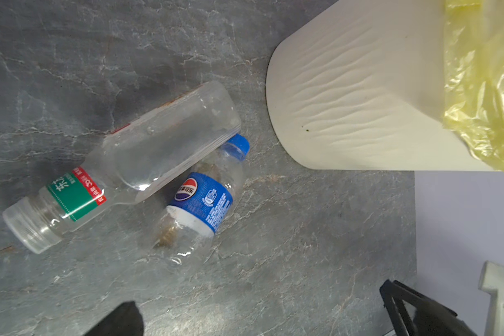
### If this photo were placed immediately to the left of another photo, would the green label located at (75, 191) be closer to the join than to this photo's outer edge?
no

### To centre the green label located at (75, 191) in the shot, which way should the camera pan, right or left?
left

